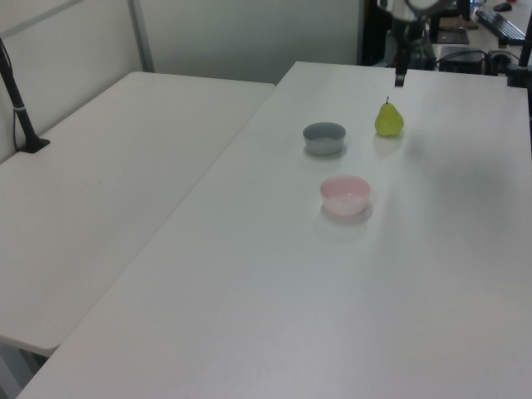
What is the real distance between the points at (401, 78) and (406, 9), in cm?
16.7
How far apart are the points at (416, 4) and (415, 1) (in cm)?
0.8
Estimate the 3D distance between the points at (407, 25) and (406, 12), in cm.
5.4
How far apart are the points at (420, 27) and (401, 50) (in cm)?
6.4
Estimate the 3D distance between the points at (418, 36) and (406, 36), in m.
0.033
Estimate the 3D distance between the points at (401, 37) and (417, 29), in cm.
4.1
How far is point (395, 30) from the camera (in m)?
1.211
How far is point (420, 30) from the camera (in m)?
1.201
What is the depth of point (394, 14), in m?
1.185
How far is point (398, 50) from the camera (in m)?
1.247
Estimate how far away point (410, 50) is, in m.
1.241
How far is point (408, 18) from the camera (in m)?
1.168
